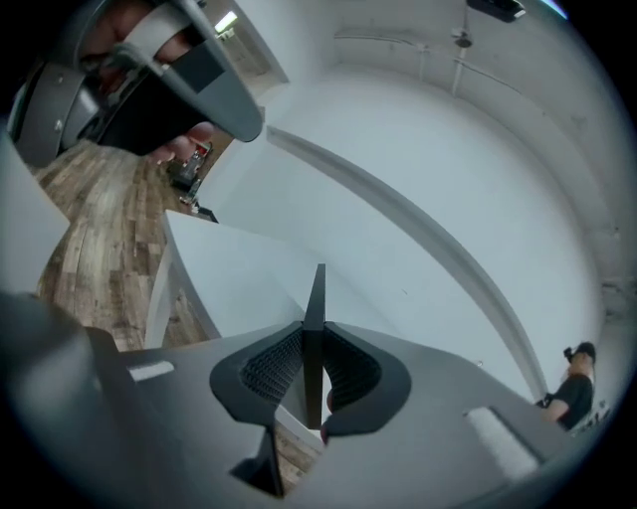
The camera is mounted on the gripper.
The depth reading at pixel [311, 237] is 49.3 inches.
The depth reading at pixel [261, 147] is 63.6 inches.
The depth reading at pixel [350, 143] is 43.2 inches.
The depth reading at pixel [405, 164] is 36.9 inches.
